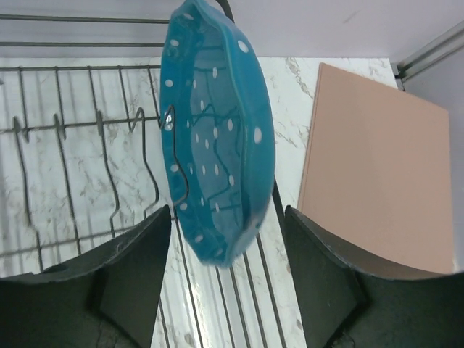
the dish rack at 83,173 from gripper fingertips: 20.6 cm.
